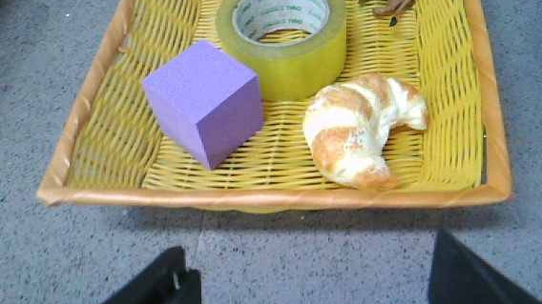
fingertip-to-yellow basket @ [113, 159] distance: 25.6 centimetres.
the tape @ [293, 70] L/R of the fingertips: Left.
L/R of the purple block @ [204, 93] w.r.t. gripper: Left.
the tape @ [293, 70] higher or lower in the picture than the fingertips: Higher.
